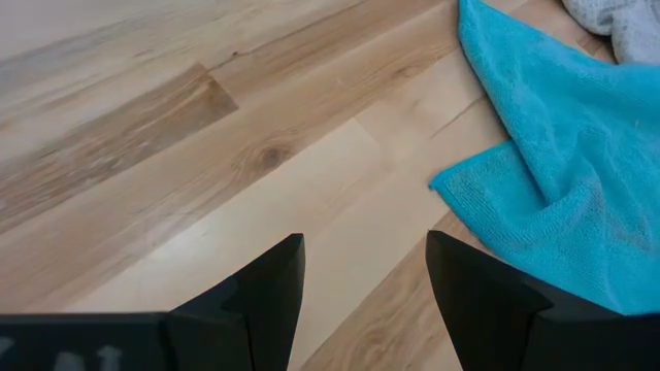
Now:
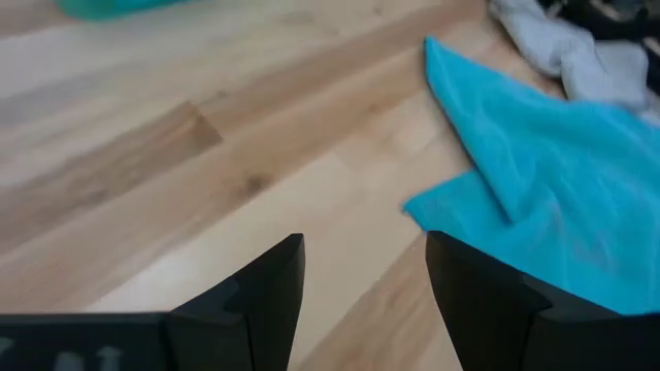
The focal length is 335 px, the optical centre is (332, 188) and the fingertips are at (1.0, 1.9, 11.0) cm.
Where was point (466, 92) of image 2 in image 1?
[502, 53]
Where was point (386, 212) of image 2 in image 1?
[412, 188]
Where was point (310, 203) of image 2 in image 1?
[332, 177]
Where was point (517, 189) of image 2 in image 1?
[554, 164]
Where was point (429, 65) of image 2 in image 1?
[462, 22]
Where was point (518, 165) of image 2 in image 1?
[557, 137]
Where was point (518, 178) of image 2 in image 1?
[556, 152]
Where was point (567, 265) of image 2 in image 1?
[606, 248]
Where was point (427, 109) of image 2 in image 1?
[459, 73]
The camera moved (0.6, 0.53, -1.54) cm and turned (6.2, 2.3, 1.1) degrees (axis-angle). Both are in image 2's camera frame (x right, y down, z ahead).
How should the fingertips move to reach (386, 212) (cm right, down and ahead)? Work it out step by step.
Match in image 1: (412, 188)
Lens distortion: small
Corrected for the turn = (412, 188) rotated by (-6.2, -2.3, -1.1) degrees = (399, 223)
Disparity in x = 399 − 386 = 13 px
Pixels from centre = 399 − 332 = 67 px
Depth = (focal length × move right − pixels from centre × move ahead) / disparity = (335 × 0.6 − 67 × (-1.54)) / 13 = (201 − (-103.18)) / 13 = 304.18 / 13 = 23.4 cm
Right of the camera = (x − centre x) × depth / focal length = (386 − 332) × 23.4 / 335 = 3.8 cm
Down from the camera = (y − centre y) × depth / focal length = (212 − 188) × 23.4 / 335 = 1.7 cm
Offset = (right, down, depth) − fingertips = (3.8, 1.7, 23.4) − (1.0, 1.9, 11.0) = (2.8, -0.2, 12.4) cm
Is that point where the fingertips would close? no
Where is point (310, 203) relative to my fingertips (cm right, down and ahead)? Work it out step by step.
Match in image 1: (332, 177)
Lens distortion: small
Corrected for the turn = (332, 177) rotated by (-6.2, -2.3, -1.1) degrees = (319, 213)
Disparity in y = 213 − 203 = 10 px
Pixels from centre = 213 − 188 = 25 px
Depth = (focal length × move down − pixels from centre × move ahead) / disparity = (335 × 0.53 − 25 × (-1.54)) / 10 = (177.55 − (-38.5)) / 10 = 216.05 / 10 = 21.6 cm
Right of the camera = (x − centre x) × depth / focal length = (310 − 332) × 21.6 / 335 = -1.4 cm
Down from the camera = (y − centre y) × depth / focal length = (203 − 188) × 21.6 / 335 = 1.0 cm
Offset = (right, down, depth) − fingertips = (-1.4, 1.0, 21.6) − (1.0, 1.9, 11.0) = (-2.4, -0.9, 10.6) cm
Is that point where the fingertips would close? no
